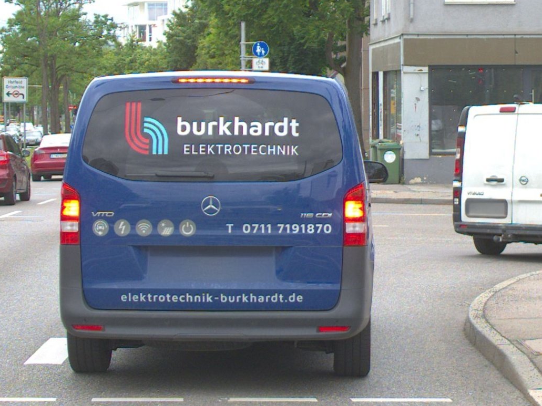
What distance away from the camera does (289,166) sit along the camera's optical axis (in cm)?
1006

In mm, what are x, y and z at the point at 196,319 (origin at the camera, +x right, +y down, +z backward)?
(-410, 640, -9953)

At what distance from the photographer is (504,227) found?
2199 cm

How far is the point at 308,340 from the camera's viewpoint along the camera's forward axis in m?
9.93

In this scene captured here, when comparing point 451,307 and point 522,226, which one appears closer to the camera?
point 451,307

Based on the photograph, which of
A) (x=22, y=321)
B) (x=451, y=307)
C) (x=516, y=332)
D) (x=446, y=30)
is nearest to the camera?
(x=516, y=332)

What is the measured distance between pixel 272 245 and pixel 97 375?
158 cm

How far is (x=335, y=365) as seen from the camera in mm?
10112

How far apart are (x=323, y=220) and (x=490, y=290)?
26.4 feet

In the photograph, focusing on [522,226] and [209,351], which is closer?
[209,351]

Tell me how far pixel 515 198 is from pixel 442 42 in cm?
2178

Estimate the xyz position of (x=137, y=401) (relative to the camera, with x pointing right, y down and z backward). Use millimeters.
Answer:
(-767, 1136, -10403)

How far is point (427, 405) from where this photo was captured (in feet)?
34.0

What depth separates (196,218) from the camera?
994cm

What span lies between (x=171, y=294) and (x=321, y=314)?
841mm

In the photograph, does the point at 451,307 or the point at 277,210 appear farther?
the point at 451,307

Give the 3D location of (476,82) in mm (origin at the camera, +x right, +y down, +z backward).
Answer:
(4989, -2903, -43620)

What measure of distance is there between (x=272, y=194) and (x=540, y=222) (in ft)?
40.5

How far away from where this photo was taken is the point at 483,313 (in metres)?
15.0

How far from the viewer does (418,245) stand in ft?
82.3

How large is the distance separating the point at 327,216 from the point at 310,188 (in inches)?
7.2

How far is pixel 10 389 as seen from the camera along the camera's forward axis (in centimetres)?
1074

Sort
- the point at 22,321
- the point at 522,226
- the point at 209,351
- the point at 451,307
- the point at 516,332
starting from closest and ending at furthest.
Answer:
the point at 209,351 → the point at 516,332 → the point at 22,321 → the point at 451,307 → the point at 522,226
